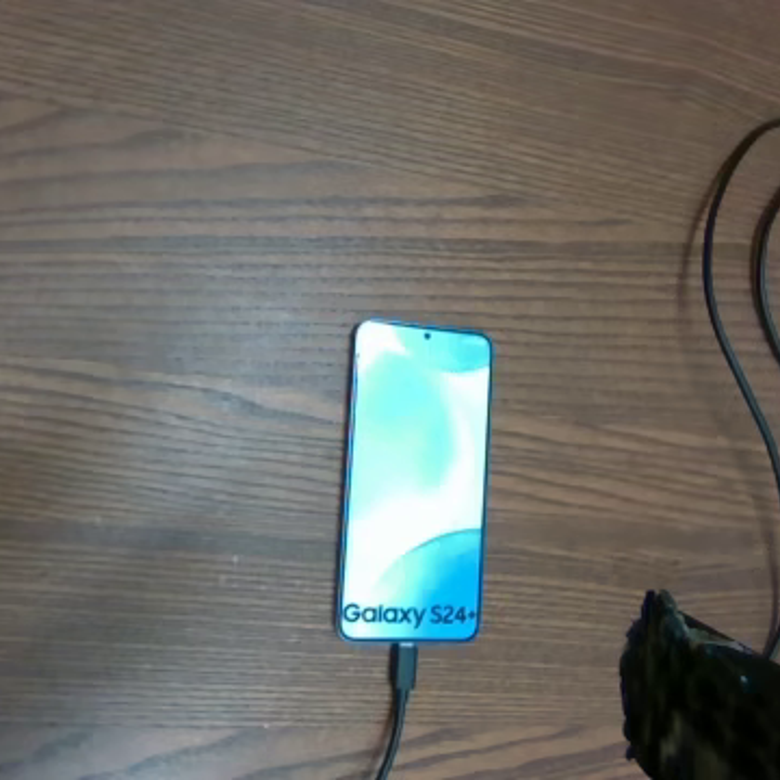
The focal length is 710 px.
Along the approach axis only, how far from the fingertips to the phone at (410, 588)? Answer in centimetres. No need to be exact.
20 centimetres
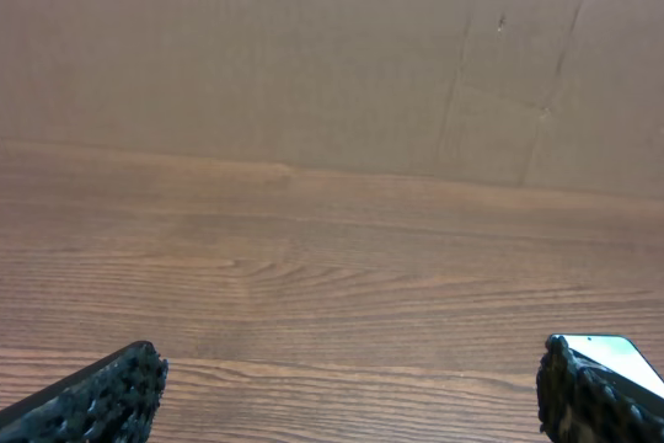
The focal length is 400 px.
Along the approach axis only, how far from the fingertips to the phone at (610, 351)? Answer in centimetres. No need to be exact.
18 centimetres
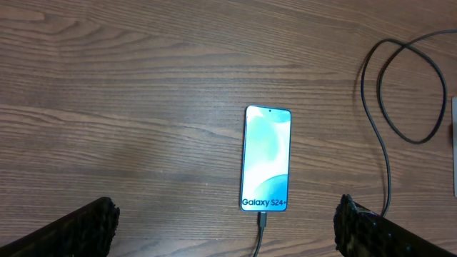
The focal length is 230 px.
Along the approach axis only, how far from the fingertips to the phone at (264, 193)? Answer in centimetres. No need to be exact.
20 centimetres
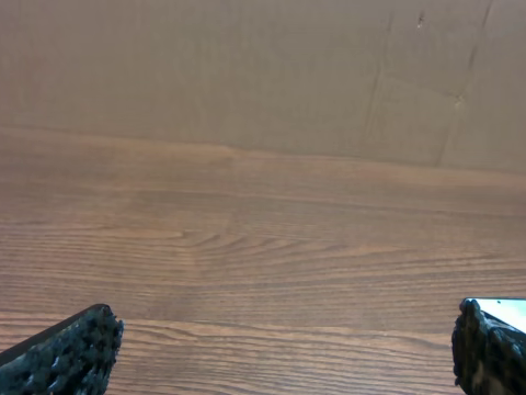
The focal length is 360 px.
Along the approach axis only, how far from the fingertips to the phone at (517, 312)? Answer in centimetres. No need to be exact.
18 centimetres
